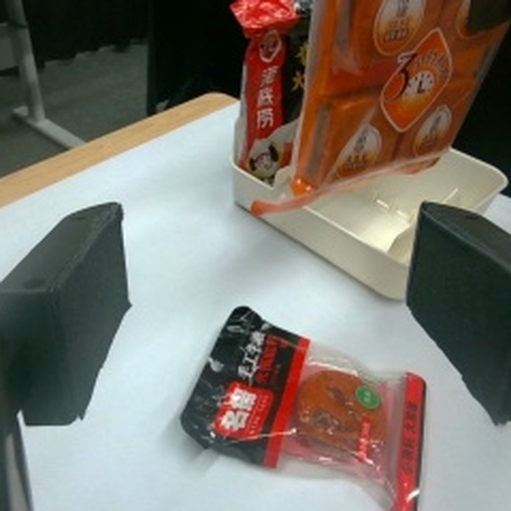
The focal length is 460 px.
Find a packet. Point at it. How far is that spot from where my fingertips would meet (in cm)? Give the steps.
Where the fingertips would meet: at (261, 235), depth ≈ 10.8 cm
Packet: at (286, 399), depth ≈ 31.4 cm
Ahead = object depth - fingertip depth = 31.4 - 10.8 = 20.6 cm
Right of the fingertips ≈ 2.6 cm
Down from the fingertips ≈ 10.2 cm
Distance = sqrt(ahead^2 + right^2 + down^2) = sqrt(20.6^2 + 2.6^2 + 10.2^2) = 23.1 cm
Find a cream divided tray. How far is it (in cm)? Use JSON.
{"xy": [354, 239], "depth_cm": 39.2}
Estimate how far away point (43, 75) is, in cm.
228.0
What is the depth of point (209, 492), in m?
0.279
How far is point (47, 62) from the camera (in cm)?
235.1
